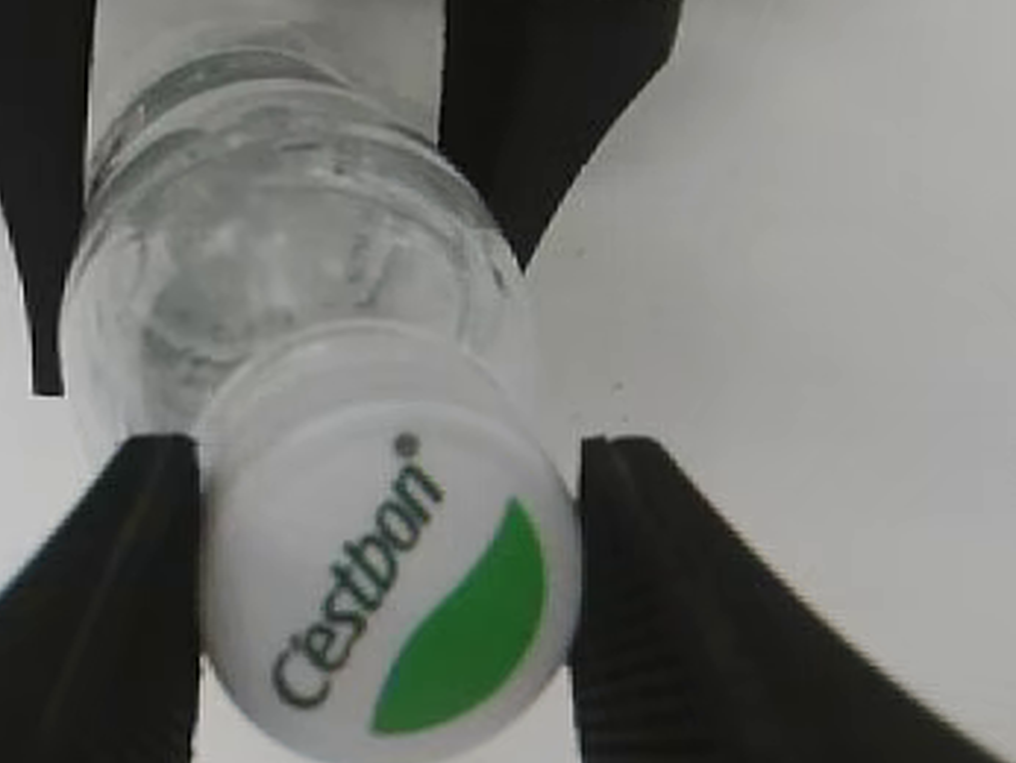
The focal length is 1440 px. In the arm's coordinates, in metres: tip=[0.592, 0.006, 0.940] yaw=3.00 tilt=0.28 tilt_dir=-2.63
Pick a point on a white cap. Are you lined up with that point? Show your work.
White cap: pixel (389, 526)
Where the gripper would land: (392, 552)
Gap right in the image ≈ -0.002 m
Gap up in the image ≈ 0.007 m
Image right, in the arm's axes = (cos(yaw), sin(yaw)) = (cos(3.00), sin(3.00)) = (-0.990, 0.141)
Image up, in the arm's axes = (-sin(yaw), cos(yaw)) = (-0.141, -0.990)
Move = gap right × image right + gap up × image up = -0.002 × (-0.990, 0.141) + 0.007 × (-0.141, -0.990) = (0.001, -0.007) m
Target = tip + move = (0.592, 0.006) + (0.001, -0.007) = (0.593, -0.001) m
Distance to move = √(0.001² + (-0.007)²) = 0.007 m
Lined up (within 0.02 m)? 0.007 < 0.02, so yes
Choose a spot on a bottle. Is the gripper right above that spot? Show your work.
Bottle: pixel (292, 291)
Where the gripper would land: (392, 552)
Gap right in the image ≈ -0.002 m
Gap up in the image ≈ 0.012 m
Image right, in the arm's axes = (cos(yaw), sin(yaw)) = (cos(3.00), sin(3.00)) = (-0.990, 0.141)
Image up, in the arm's axes = (-sin(yaw), cos(yaw)) = (-0.141, -0.990)
Move = gap right × image right + gap up × image up = -0.002 × (-0.990, 0.141) + 0.012 × (-0.141, -0.990) = (0.000, -0.012) m
Target = tip + move = (0.592, 0.006) + (0.000, -0.012) = (0.592, -0.006) m
Distance to move = √(0.000² + (-0.012)²) = 0.012 m
Lined up (within 0.02 m)? 0.012 < 0.02, so yes
